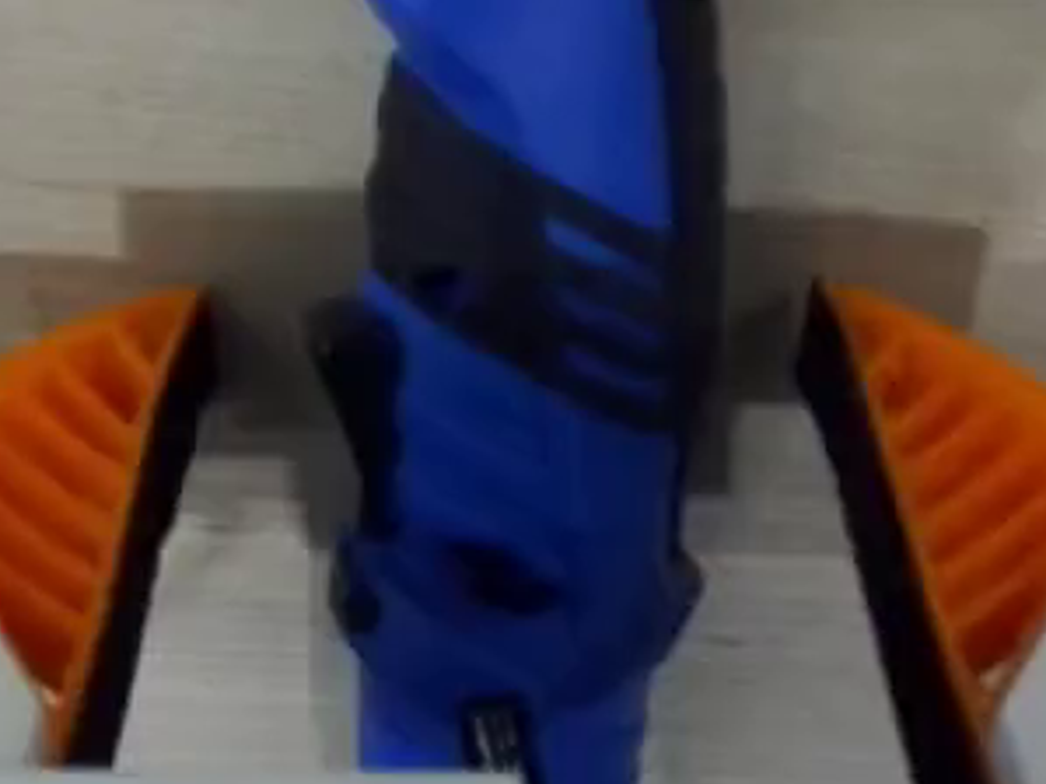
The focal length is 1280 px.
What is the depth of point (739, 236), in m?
0.201
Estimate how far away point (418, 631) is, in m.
0.200
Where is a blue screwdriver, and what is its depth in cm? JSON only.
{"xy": [529, 316], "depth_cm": 18.0}
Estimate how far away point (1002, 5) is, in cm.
18.5
